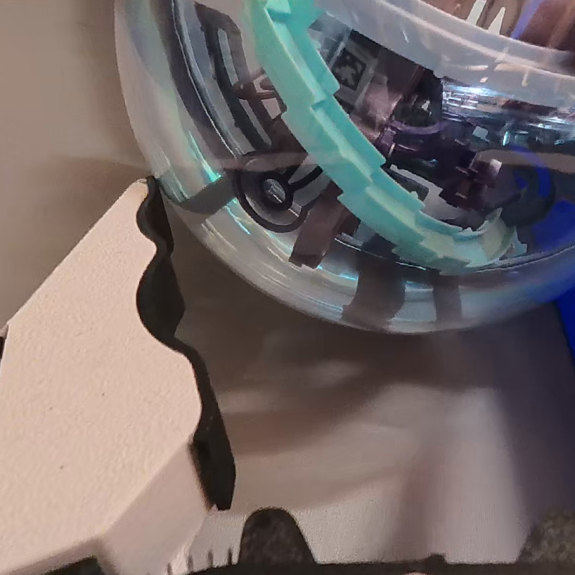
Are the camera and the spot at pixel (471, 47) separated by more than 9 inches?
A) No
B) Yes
A) No

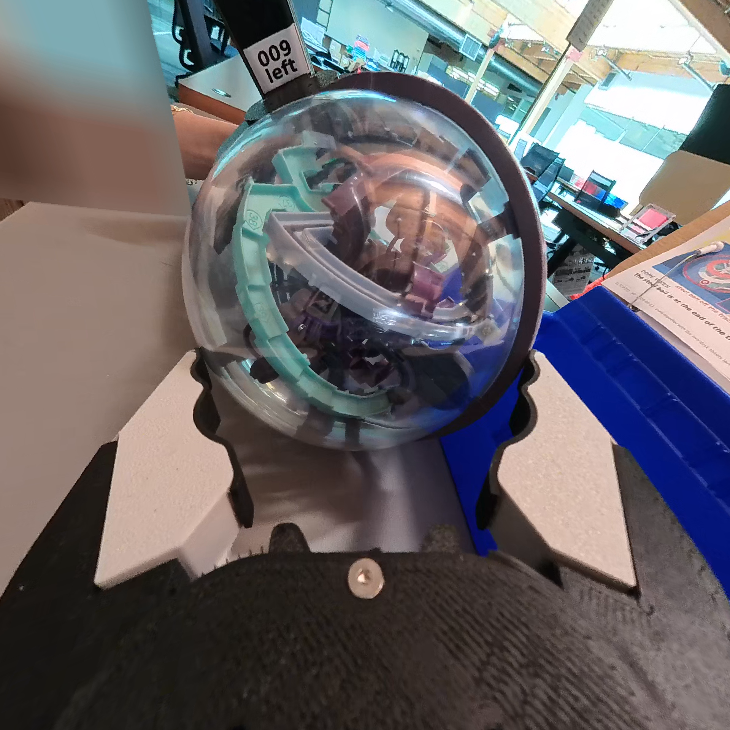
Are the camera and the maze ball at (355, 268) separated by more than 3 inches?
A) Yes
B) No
A) Yes

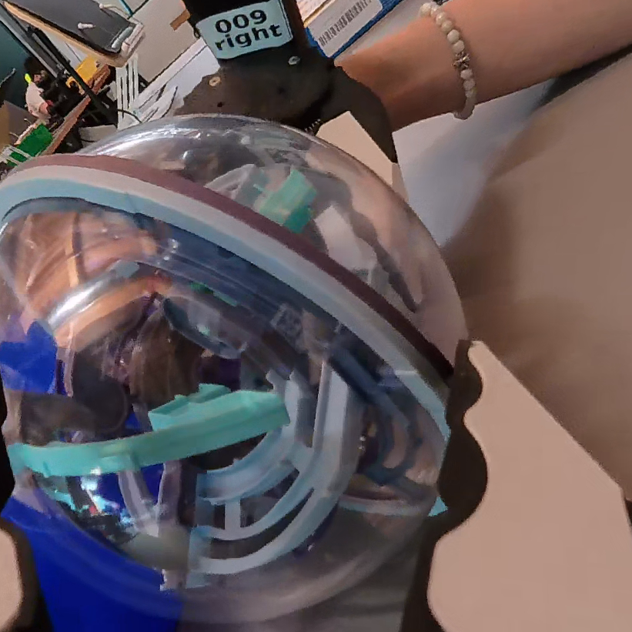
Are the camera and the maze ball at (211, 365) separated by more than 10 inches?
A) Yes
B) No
B) No

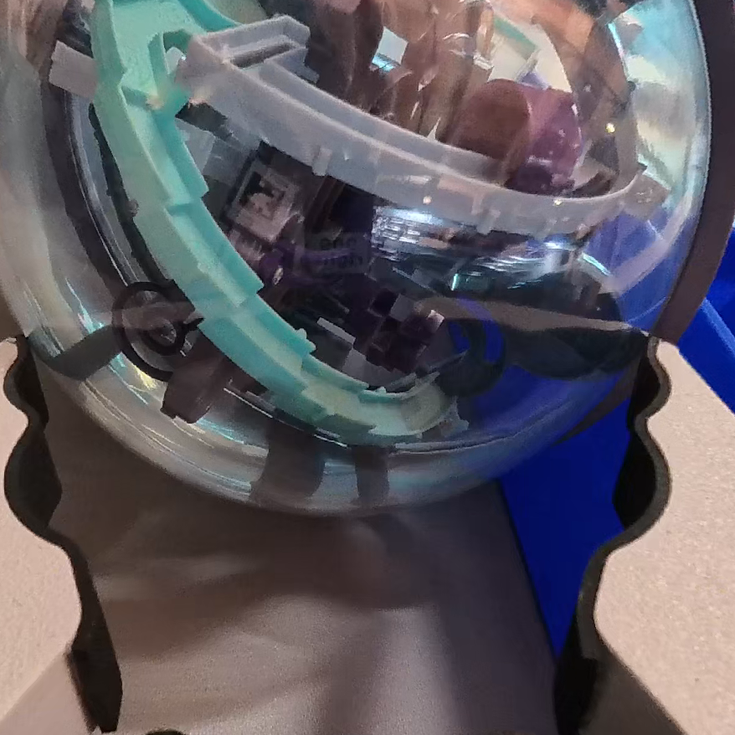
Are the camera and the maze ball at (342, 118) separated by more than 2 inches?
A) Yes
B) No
A) Yes

